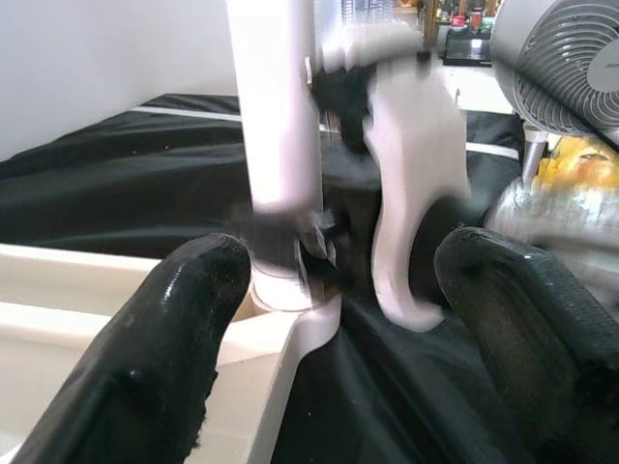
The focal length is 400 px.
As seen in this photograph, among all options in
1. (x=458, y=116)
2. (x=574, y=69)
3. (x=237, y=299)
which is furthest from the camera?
(x=574, y=69)

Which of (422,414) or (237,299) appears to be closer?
(237,299)

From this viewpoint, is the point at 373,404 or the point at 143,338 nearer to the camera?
the point at 143,338

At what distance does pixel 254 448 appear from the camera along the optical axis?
0.202 metres

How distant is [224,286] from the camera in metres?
0.084

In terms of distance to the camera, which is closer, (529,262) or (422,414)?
(529,262)

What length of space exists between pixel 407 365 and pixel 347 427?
64mm

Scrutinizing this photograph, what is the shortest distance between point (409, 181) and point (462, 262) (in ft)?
0.148

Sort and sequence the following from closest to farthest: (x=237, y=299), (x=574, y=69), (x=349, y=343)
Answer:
(x=237, y=299), (x=349, y=343), (x=574, y=69)

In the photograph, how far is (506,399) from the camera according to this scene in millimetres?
72

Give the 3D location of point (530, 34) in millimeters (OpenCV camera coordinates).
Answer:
(228, -207, 411)

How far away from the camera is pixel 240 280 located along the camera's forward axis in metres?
0.093

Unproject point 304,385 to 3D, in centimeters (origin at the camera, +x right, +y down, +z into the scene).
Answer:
(-0.6, 10.5, 26.7)

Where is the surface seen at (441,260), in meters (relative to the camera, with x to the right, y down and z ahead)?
(0.032, 0.007, 0.097)

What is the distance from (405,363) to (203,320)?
235mm

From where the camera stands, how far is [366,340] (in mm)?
297

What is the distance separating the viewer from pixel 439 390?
25.6 cm

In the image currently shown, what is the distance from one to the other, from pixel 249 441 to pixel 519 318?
0.177 meters

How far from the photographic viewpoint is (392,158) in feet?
0.399

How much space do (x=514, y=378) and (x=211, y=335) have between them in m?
0.055

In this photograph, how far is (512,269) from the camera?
0.072 m

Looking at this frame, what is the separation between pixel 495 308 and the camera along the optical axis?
0.076 metres
